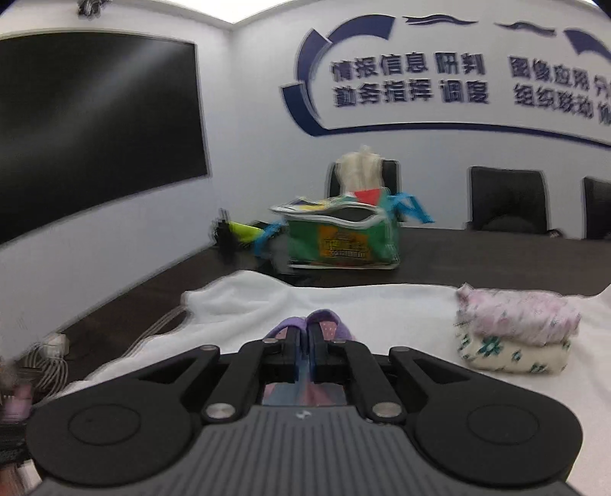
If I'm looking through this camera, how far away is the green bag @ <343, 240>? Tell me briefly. About 66.4 centimeters.
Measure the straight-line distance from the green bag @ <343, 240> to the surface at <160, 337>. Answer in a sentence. They're about 44.9 centimeters apart.
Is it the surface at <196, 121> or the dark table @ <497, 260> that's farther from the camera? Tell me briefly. the surface at <196, 121>
